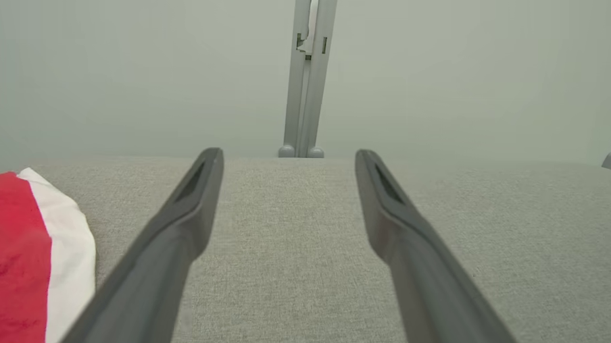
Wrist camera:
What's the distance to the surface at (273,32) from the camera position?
66.6 centimeters
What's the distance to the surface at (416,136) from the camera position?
85.0 centimeters
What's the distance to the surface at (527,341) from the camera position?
26.0 centimeters
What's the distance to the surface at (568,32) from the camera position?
78.8 centimeters
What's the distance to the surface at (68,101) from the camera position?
64.3 centimeters
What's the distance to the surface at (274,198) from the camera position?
37.3 centimeters
